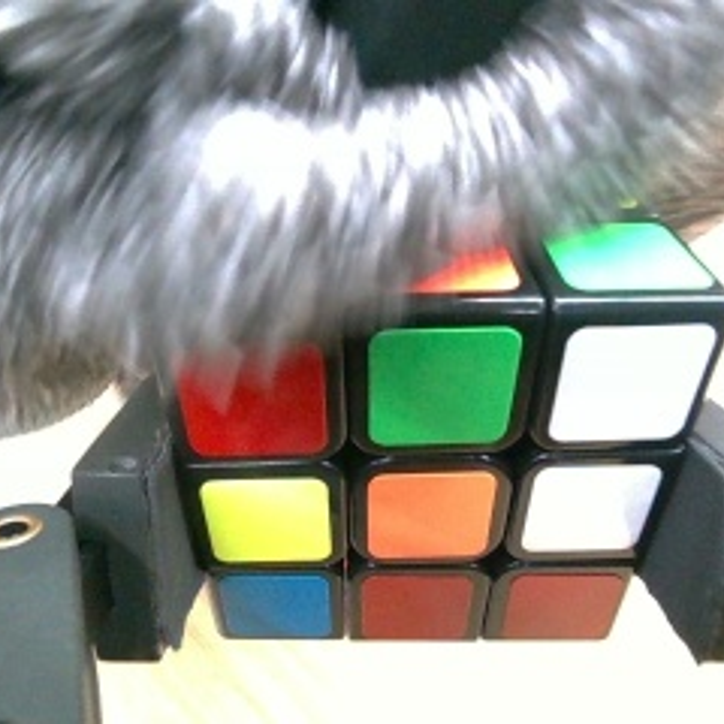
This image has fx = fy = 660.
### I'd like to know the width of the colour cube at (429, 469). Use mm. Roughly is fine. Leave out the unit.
62

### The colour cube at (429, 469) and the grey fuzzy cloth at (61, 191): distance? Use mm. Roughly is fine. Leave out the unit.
54

